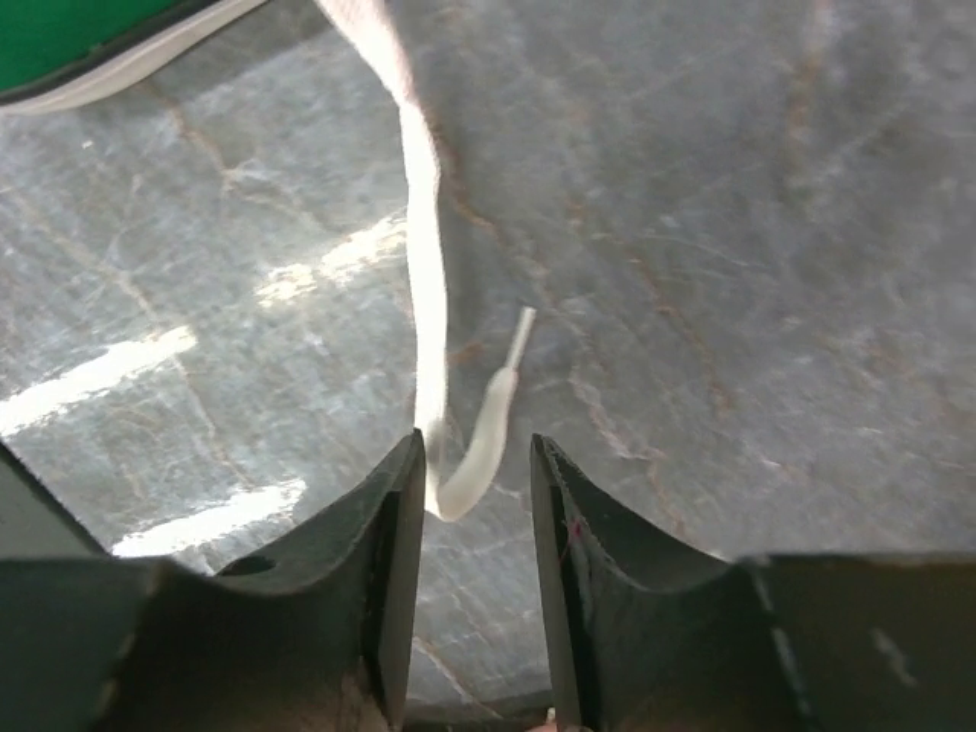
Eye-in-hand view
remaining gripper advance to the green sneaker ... 30 millimetres
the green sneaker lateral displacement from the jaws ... left: 72 millimetres
